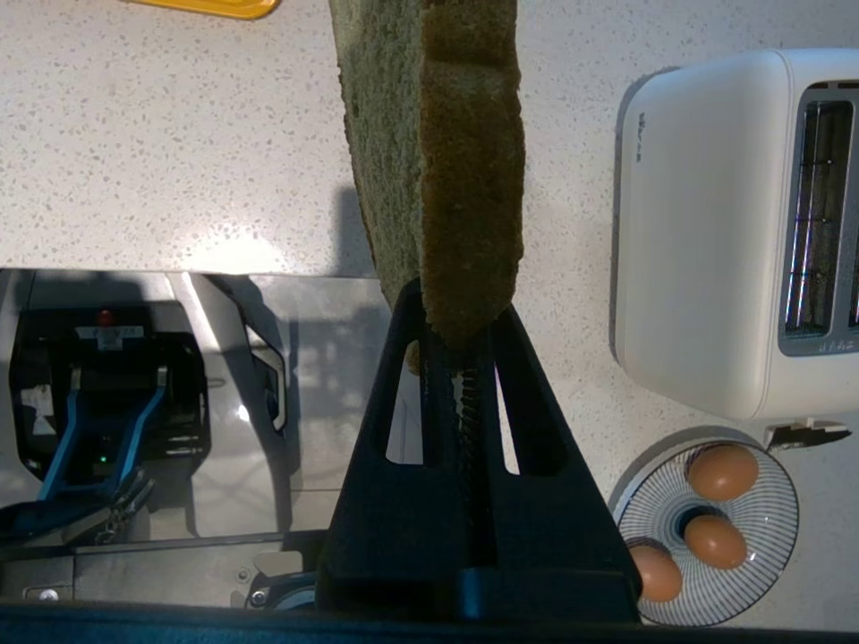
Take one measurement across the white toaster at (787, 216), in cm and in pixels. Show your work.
True size ≈ 20.5 cm
Opposite edges: (782, 422), (792, 50)
Size in the image = √((792 - 782)² + (422 - 50)²) = 372 px
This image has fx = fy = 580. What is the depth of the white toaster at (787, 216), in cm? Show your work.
Distance = focal length · true size / size in the image = 580 · 20.5 / 372 = 32.0 cm
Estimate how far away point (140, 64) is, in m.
0.387
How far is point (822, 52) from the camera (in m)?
0.304
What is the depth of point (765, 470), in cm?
49.8
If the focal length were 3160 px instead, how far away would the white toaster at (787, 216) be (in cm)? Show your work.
Distance = focal length · true size / size in the image = 3160 · 20.5 / 372 = 174.1 cm
